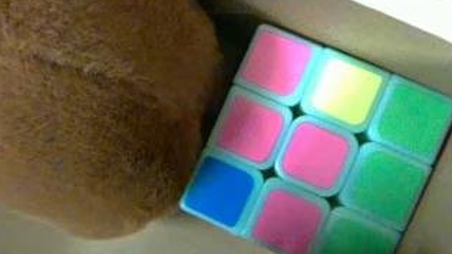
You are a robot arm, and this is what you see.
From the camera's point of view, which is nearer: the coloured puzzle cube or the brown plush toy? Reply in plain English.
For the coloured puzzle cube versus the brown plush toy, closer to the camera is the brown plush toy.
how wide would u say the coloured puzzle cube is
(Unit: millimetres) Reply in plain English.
From the image, the width of the coloured puzzle cube is estimated at 50 millimetres.
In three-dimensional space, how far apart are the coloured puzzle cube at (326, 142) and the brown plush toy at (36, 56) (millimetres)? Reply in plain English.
As the crow flies, the coloured puzzle cube at (326, 142) to the brown plush toy at (36, 56) is 69 millimetres.
